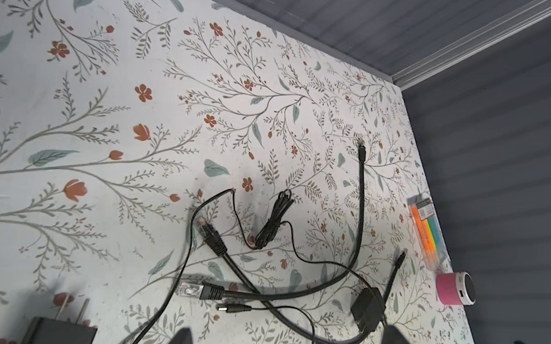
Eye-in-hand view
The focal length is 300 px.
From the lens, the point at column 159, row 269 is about 0.27 meters away.
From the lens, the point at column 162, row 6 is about 0.35 meters away.
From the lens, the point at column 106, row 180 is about 0.26 meters away.
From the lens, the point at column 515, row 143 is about 0.68 meters away.
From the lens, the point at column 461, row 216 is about 0.76 meters away.
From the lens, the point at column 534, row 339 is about 0.66 meters away.
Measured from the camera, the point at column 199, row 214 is 0.31 meters away.
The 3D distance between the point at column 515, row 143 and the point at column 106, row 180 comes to 0.82 meters.
